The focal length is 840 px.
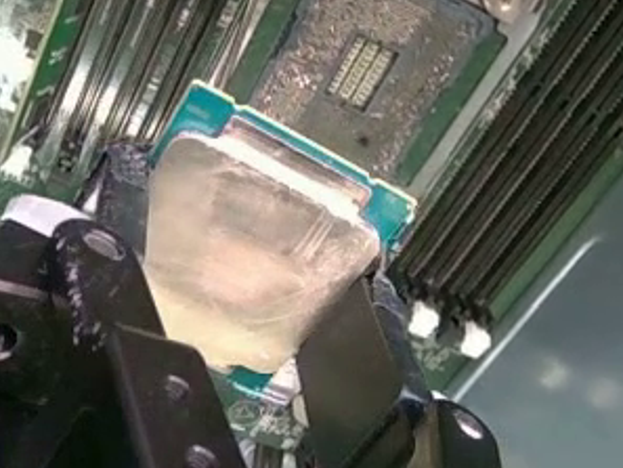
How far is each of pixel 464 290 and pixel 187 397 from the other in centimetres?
21.1

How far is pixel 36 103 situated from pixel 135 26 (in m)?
0.035

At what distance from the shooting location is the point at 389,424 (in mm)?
127

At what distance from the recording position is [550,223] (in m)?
0.276

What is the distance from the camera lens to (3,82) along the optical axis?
0.771 feet

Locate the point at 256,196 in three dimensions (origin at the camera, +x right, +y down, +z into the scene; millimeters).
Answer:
(-9, -6, 140)

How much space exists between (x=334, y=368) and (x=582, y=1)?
5.80 inches

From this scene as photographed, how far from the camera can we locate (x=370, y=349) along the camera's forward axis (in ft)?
0.461

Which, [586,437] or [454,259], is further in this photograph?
[454,259]

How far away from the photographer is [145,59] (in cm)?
23.5

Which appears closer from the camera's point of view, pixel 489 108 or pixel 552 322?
pixel 489 108

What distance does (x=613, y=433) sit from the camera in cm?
23.7

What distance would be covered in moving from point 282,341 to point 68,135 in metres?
0.116

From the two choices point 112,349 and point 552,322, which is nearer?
point 112,349

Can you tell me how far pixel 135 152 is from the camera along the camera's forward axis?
0.140 meters

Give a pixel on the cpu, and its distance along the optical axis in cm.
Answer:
[252,240], 14.4 cm

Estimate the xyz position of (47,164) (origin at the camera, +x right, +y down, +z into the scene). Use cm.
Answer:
(-7.8, -2.1, 24.1)

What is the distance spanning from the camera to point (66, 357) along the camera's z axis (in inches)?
3.72
